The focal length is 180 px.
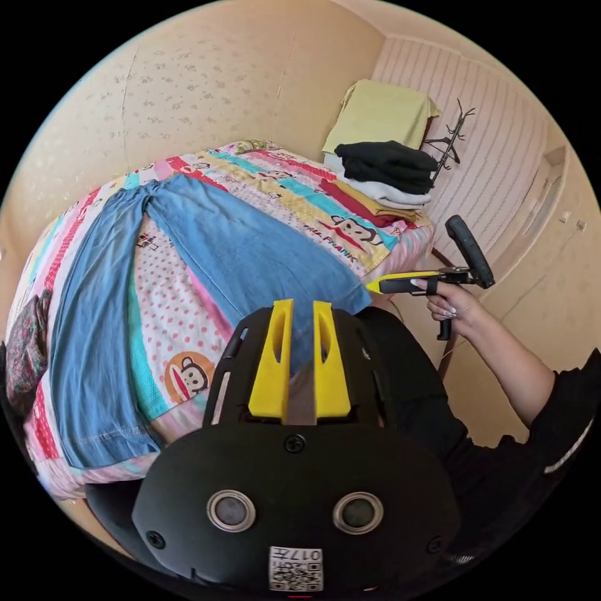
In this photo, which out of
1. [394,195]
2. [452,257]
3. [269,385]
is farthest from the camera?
[452,257]

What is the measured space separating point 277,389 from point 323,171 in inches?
45.03

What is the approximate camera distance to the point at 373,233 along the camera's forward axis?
477 mm

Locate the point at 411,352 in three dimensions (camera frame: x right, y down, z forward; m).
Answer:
(0.211, 0.088, 0.298)

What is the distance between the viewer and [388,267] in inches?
16.60

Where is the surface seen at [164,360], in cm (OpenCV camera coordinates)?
(-18.2, 7.1, 18.4)

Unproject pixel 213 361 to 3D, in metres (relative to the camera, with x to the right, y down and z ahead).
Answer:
(-0.115, 0.070, 0.204)

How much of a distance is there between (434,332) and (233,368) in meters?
1.65

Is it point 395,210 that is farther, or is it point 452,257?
point 452,257

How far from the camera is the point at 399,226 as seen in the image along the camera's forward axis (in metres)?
0.53

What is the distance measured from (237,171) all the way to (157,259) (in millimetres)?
705

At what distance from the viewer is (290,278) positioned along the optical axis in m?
0.30

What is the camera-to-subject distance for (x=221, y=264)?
0.999 ft

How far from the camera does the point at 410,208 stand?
19.35 inches

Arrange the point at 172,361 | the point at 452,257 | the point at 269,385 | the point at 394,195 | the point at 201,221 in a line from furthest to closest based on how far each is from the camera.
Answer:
the point at 452,257
the point at 394,195
the point at 201,221
the point at 172,361
the point at 269,385

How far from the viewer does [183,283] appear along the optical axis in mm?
273

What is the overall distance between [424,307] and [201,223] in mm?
1677

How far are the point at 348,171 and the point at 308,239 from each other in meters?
0.37

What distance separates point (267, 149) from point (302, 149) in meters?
0.64

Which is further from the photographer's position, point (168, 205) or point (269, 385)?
point (168, 205)

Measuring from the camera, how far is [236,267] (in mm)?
305

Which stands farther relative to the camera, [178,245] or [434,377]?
[178,245]

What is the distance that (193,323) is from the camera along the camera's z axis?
0.734 ft
